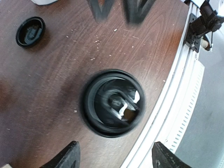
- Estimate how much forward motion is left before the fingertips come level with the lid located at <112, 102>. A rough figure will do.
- Approx. 0.05 m.
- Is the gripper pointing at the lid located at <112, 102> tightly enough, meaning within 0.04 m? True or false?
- True
